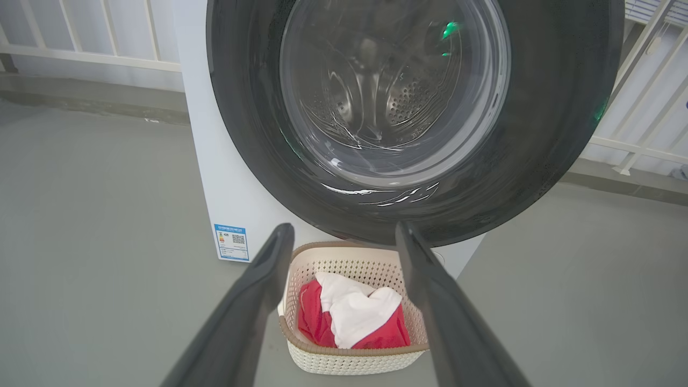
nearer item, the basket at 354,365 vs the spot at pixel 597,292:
The basket at 354,365
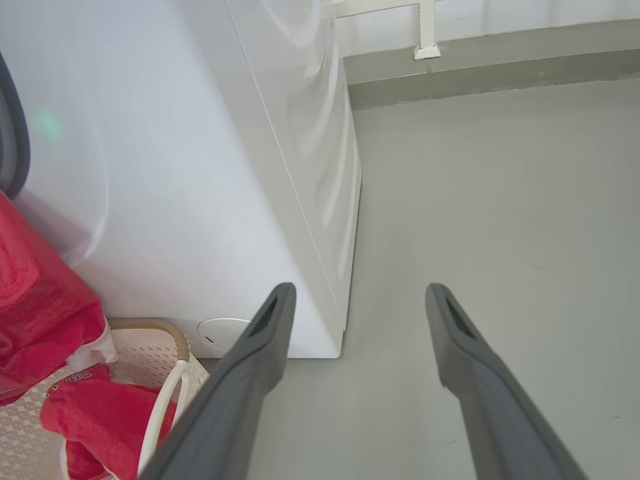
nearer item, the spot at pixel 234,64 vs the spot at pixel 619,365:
The spot at pixel 234,64
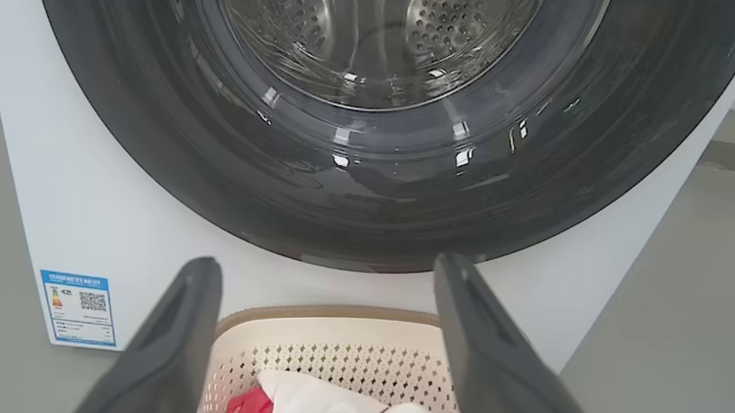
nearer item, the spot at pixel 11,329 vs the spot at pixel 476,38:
The spot at pixel 476,38
